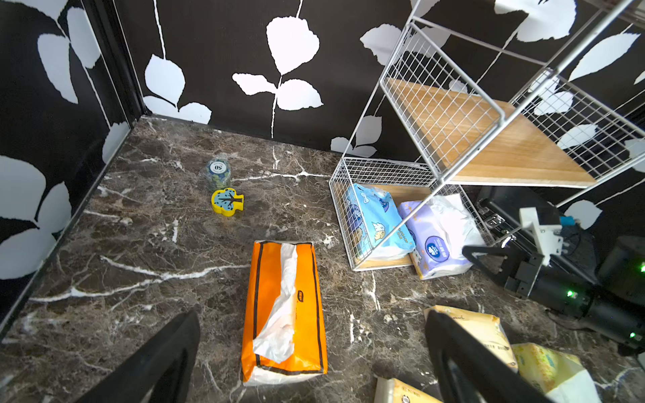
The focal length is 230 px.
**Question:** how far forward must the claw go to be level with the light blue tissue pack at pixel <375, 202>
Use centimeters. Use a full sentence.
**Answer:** Looking down the gripper's axis, the fingertips are behind the light blue tissue pack at pixel <375, 202> by 31.8 cm.

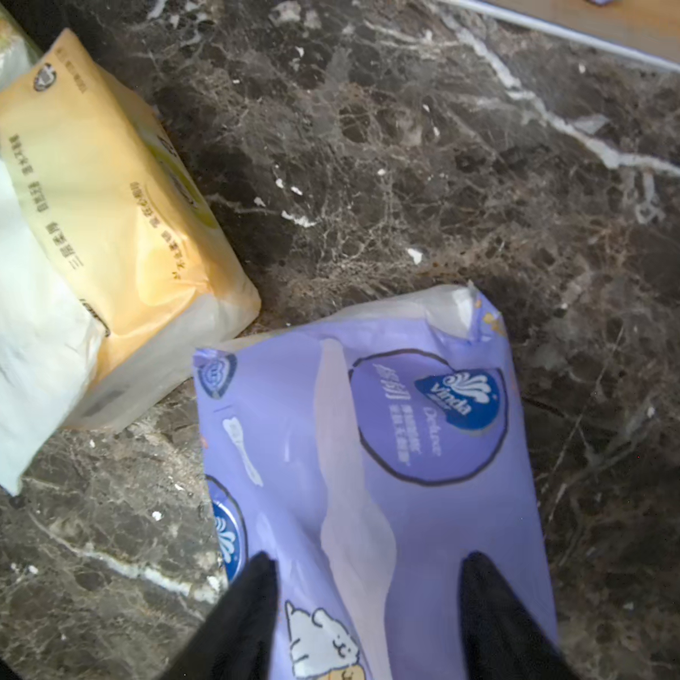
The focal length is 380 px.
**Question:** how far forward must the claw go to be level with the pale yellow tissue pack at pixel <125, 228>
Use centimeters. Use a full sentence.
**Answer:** Looking down the gripper's axis, the fingertips are behind the pale yellow tissue pack at pixel <125, 228> by 7.0 cm.

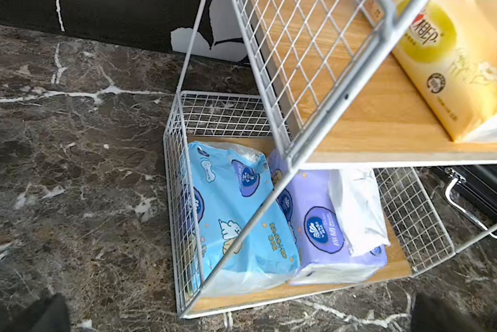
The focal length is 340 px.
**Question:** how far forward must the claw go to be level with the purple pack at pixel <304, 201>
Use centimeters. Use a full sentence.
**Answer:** Looking down the gripper's axis, the fingertips are behind the purple pack at pixel <304, 201> by 21.9 cm.

